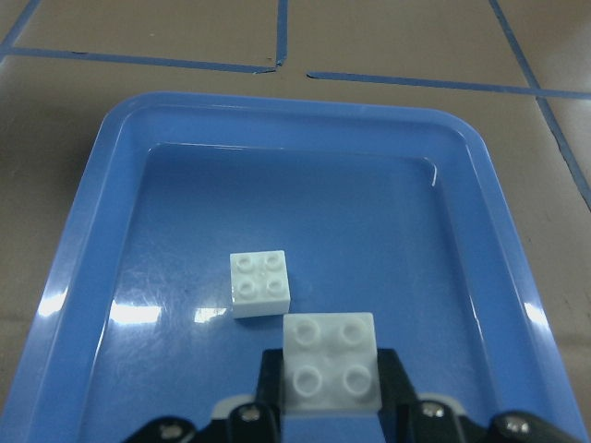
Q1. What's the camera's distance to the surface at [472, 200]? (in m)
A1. Looks like 0.281 meters.

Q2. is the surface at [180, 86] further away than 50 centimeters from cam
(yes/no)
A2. No.

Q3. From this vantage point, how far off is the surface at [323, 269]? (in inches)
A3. Roughly 10.6 inches from the viewpoint.

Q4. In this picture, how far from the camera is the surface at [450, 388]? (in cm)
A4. 23.3 centimeters from the camera.

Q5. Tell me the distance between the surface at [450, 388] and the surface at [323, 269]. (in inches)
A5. Roughly 3.8 inches in a straight line.

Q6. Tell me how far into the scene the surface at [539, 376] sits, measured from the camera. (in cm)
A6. Estimated at 20.9 centimeters.

